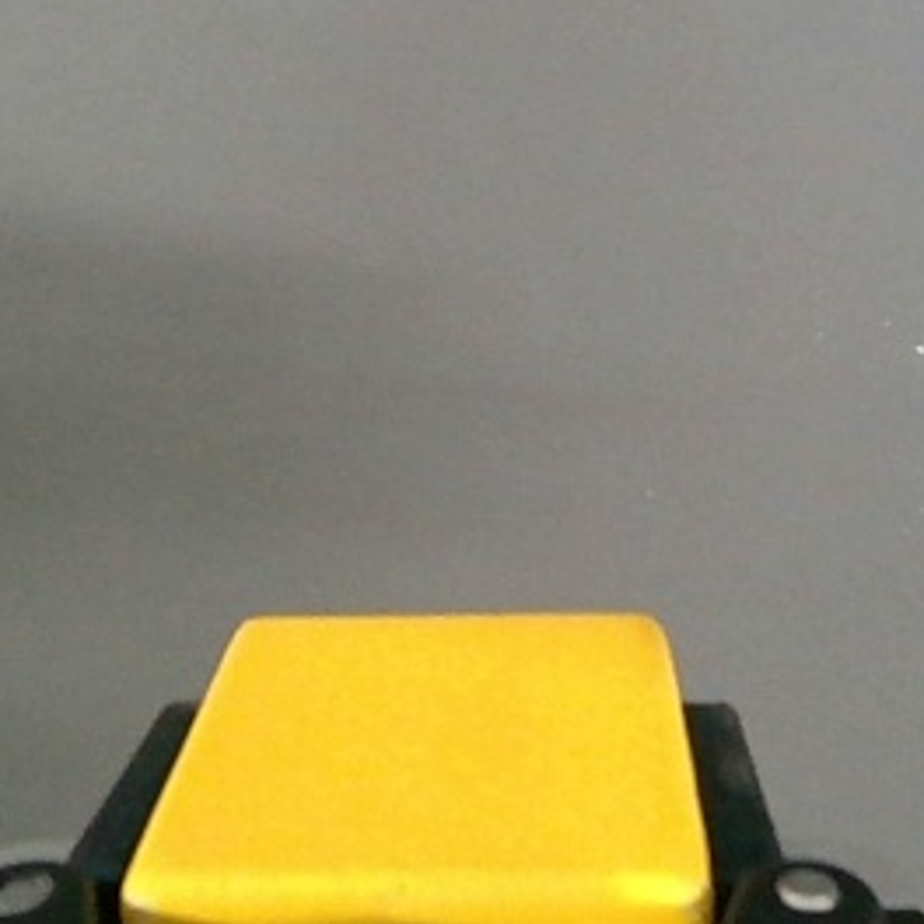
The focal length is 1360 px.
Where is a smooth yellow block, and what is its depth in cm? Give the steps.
Pixel: (418, 887)
Opposite edges: (127, 882), (708, 882)
Apparent size = 708 - 127 = 581 px
Physical size ~ 4.9 cm
Depth = focal length * physical size / apparent size = 1360 * 4.9 / 581 = 11.5 cm
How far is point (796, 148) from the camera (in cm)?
52.5
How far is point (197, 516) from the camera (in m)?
0.59
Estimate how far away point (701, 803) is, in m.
0.14
